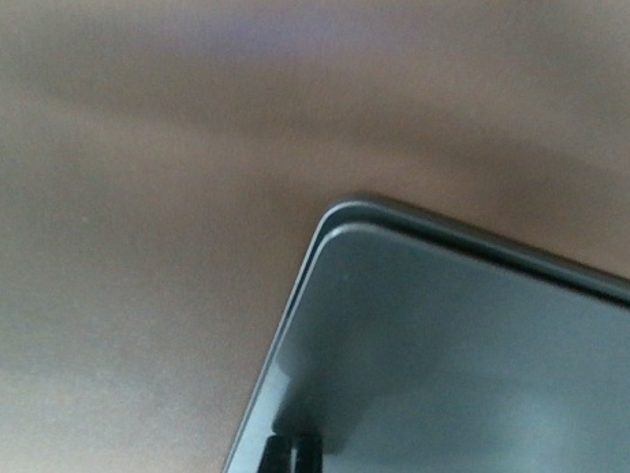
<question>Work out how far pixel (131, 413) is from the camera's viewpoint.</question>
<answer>Roughly 17.8 centimeters.</answer>
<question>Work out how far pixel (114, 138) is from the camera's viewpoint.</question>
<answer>Roughly 12.8 centimeters.</answer>
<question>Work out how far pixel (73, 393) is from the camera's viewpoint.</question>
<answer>Roughly 17.4 centimeters.</answer>
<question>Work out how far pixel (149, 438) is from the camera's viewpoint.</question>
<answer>Roughly 18.4 centimeters.</answer>
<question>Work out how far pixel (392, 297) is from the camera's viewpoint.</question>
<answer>Roughly 14.2 centimeters.</answer>
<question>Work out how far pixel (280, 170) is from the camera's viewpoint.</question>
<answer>Roughly 13.0 centimeters.</answer>
